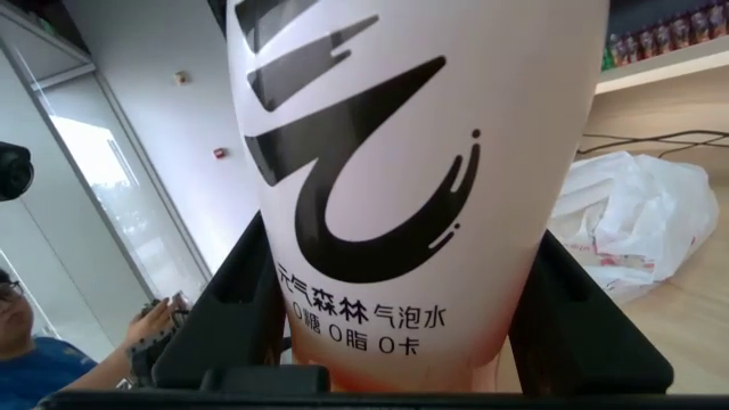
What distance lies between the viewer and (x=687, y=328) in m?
0.312

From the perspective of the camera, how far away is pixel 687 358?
28.7 centimetres

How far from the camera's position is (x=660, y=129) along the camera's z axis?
460 mm

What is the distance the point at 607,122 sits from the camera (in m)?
0.512

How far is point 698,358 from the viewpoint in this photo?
283mm

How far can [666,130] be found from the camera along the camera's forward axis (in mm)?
455
